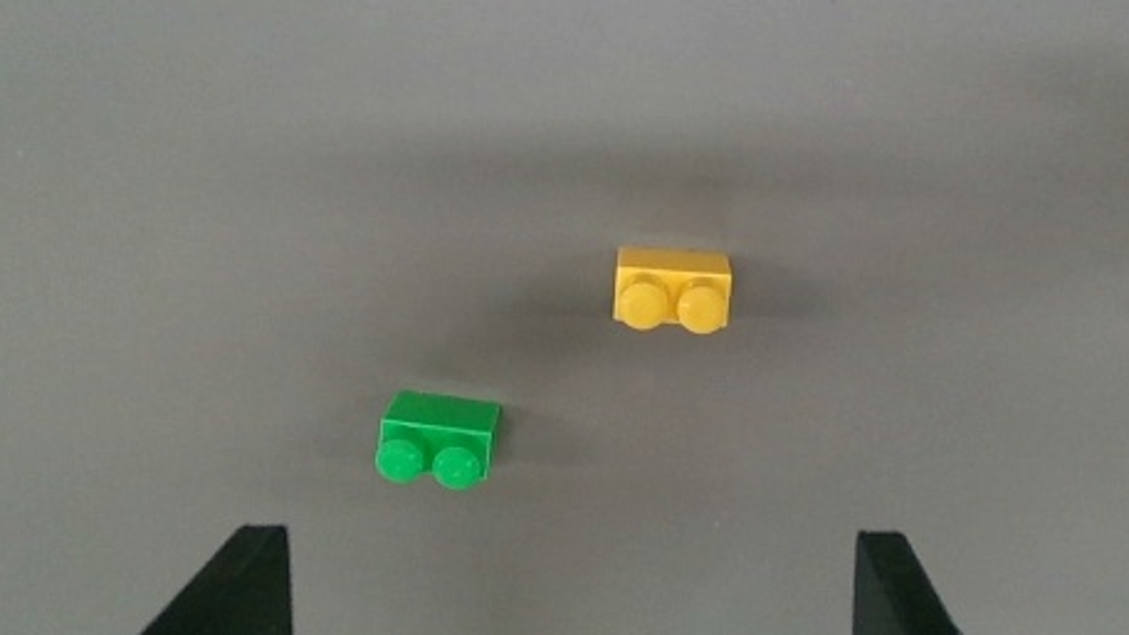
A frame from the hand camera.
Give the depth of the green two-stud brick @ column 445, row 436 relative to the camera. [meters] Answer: 0.537 meters
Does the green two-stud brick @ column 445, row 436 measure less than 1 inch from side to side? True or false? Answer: false
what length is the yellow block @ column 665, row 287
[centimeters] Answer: 6.3 centimeters
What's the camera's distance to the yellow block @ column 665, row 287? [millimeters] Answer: 514 millimeters
